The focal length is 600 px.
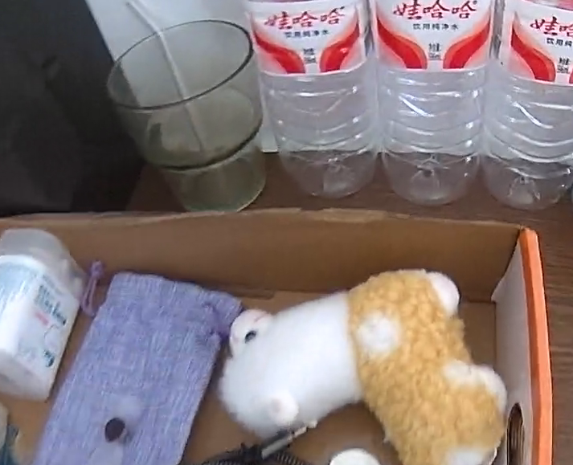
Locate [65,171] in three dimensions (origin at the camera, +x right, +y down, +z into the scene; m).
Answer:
(-0.130, -0.041, 0.340)

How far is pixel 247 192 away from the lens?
1.265ft

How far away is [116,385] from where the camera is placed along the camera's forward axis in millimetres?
316

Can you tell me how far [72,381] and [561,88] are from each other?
312 mm

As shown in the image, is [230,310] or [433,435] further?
[230,310]

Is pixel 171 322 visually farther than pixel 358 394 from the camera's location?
Yes

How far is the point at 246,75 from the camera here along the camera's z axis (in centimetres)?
31.5

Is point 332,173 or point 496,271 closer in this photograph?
point 496,271

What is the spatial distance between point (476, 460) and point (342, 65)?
202 millimetres

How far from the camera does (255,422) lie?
27.0 centimetres

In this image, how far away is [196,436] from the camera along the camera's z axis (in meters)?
0.296

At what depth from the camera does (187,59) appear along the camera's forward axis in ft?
1.172

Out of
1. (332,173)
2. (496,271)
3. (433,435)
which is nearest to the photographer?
(433,435)

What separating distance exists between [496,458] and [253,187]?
223mm

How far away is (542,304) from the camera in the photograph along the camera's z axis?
24.1cm

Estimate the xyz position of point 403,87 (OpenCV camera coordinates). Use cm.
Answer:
(5.9, -7.7, 30.2)

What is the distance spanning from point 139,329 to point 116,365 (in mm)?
24

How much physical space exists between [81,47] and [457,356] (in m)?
0.282

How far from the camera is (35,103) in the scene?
30.9 cm

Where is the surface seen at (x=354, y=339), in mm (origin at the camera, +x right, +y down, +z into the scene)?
(31, 48, 265)

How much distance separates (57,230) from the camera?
32.9 centimetres

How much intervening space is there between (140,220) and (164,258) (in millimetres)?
33

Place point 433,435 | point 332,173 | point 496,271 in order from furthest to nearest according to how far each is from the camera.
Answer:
point 332,173
point 496,271
point 433,435
